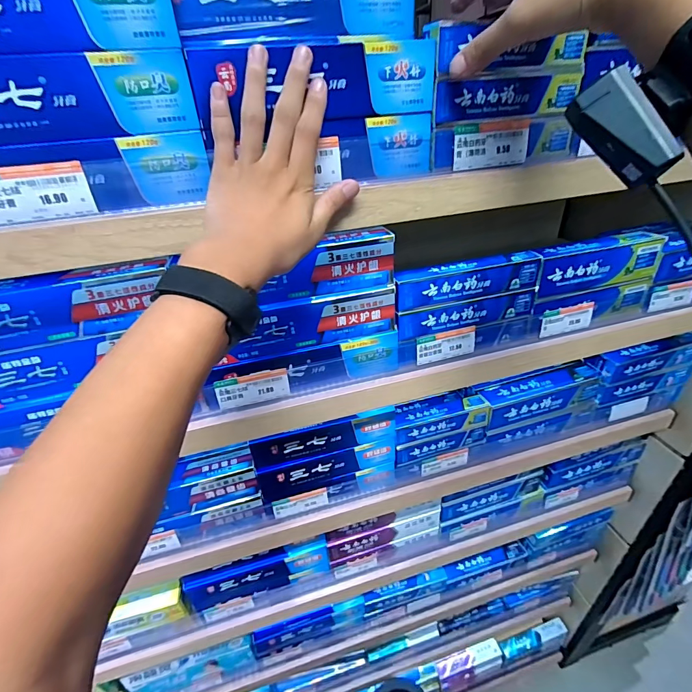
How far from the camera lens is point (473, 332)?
484 millimetres

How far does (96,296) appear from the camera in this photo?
0.352 m

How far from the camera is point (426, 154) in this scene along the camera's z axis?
14.17 inches

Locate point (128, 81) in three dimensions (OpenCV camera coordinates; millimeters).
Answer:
(-157, -191, 275)

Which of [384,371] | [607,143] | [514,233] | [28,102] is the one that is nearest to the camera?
[607,143]

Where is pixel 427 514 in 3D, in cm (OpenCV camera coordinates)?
(15.1, 31.2, 70.4)

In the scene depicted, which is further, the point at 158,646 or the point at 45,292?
the point at 158,646

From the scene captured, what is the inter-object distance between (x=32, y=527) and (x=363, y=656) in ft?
3.673

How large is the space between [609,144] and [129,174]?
0.343m

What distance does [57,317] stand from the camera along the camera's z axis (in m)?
0.347

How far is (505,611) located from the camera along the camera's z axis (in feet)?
3.610

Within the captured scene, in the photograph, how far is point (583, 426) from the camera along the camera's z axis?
680 mm

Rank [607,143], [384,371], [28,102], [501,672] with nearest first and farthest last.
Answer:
[607,143], [28,102], [384,371], [501,672]

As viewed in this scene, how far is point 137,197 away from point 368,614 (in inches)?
36.12

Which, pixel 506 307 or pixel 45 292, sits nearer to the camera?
pixel 45 292

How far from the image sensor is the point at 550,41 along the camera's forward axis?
0.338 meters

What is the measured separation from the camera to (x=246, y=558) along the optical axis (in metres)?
0.606

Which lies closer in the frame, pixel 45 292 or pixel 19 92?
pixel 19 92

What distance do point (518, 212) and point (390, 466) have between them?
0.669 m

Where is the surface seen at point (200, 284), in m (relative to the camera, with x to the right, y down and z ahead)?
(-0.087, -0.037, 0.228)

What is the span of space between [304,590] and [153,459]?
650mm

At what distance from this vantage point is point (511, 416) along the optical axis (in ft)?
1.997

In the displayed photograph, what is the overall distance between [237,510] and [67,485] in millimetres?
415
